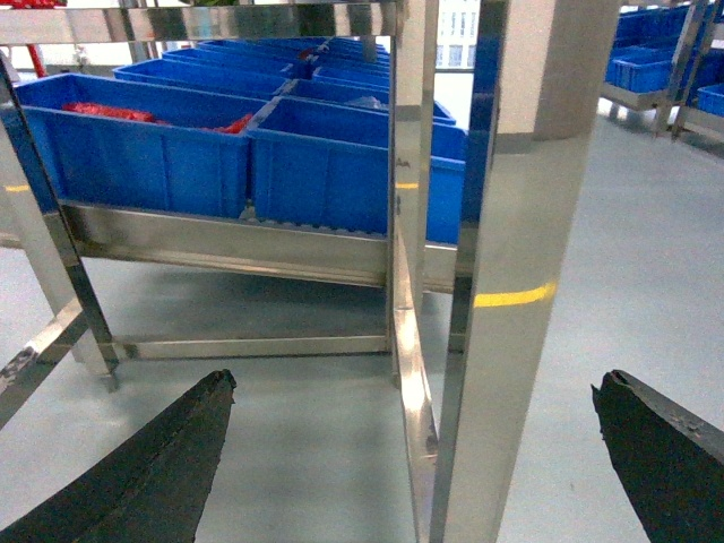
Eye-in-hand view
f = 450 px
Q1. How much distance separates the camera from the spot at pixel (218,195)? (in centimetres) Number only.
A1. 85.8

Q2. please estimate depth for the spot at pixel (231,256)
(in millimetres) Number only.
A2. 870

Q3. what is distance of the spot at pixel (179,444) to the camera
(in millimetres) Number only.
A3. 81

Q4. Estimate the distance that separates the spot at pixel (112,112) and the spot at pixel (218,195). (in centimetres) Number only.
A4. 40.3

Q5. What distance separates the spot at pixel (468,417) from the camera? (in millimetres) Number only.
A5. 244

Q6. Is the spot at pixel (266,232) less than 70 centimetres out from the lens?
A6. No

